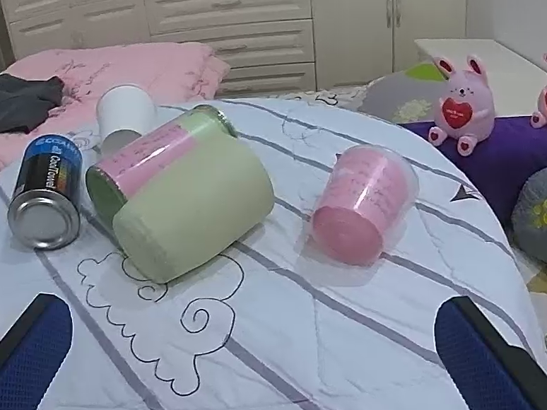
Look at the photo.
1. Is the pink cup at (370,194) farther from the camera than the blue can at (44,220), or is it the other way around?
blue can
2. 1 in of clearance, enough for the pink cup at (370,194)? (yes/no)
No.
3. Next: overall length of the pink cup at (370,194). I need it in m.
0.09
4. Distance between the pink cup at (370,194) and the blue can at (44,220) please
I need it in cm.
26
